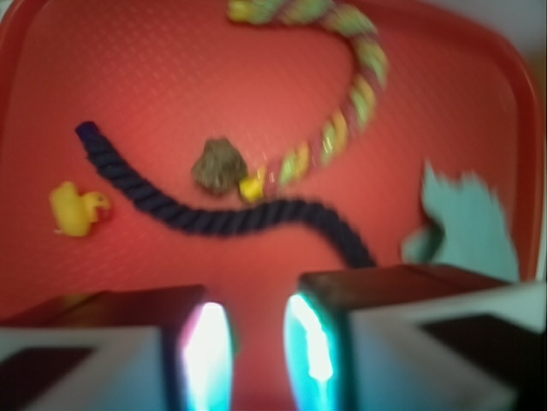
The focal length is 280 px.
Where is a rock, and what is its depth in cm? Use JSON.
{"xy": [221, 167], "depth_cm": 16.8}
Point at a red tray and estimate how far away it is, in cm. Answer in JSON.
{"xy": [168, 77], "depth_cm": 18.0}
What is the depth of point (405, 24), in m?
0.194
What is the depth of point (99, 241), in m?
0.176
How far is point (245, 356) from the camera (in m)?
0.186
